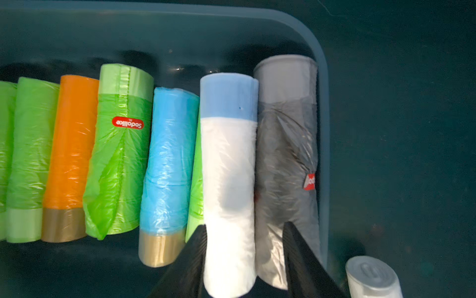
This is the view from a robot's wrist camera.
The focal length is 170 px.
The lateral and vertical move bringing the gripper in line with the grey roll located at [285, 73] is 28 millimeters to the right and 76 millimeters up.
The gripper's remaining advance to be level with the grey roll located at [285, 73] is 61 millimeters.
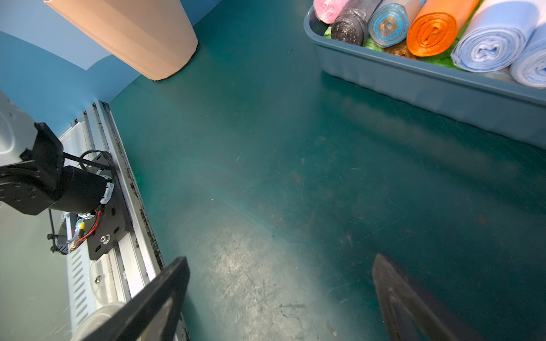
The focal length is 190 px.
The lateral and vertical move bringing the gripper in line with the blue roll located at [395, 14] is 128 millimeters to the right and 130 millimeters up.
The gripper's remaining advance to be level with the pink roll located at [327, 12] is 251 millimeters.
